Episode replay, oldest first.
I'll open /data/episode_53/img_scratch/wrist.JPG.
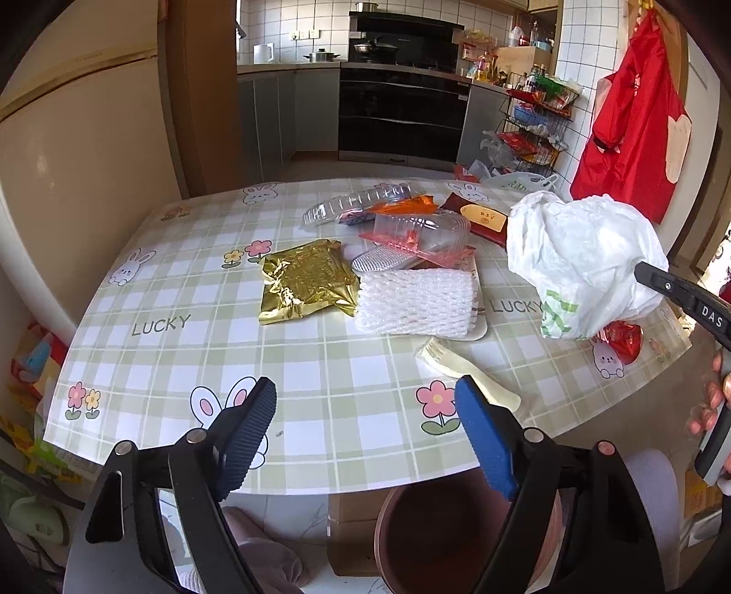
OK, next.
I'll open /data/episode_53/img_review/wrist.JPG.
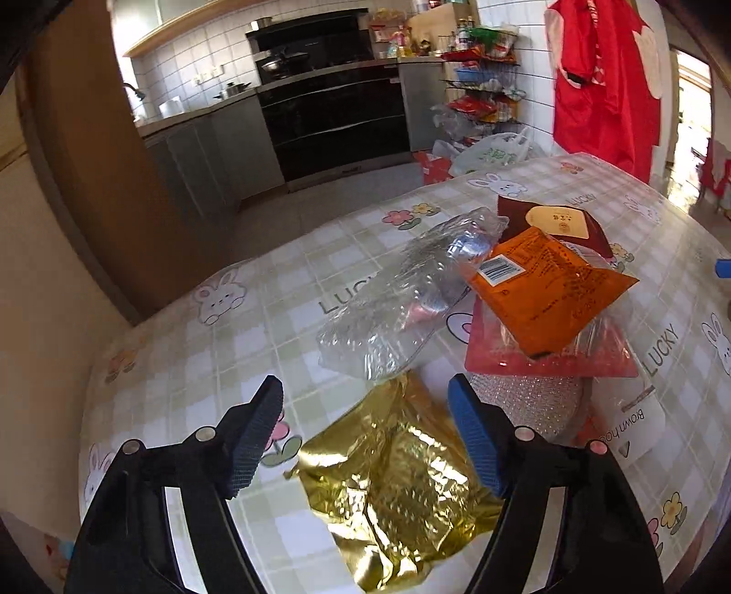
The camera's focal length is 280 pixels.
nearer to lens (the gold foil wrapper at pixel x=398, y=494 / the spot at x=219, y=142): The gold foil wrapper at pixel x=398, y=494.
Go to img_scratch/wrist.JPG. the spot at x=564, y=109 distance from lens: 97 cm.
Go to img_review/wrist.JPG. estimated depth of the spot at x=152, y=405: 22 cm.
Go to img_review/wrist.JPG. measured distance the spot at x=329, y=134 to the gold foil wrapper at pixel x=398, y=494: 191 cm.
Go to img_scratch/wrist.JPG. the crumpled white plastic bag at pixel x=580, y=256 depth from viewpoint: 17 cm.
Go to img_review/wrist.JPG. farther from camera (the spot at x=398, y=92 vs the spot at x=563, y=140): The spot at x=398, y=92.
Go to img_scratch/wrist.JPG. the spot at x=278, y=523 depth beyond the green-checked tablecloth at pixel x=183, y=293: 18 cm.
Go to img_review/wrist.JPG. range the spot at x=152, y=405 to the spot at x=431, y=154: 152 cm.
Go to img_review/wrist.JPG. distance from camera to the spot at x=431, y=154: 130 cm.
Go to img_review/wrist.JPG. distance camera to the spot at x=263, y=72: 141 cm.
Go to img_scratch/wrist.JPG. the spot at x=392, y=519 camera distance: 25 cm.
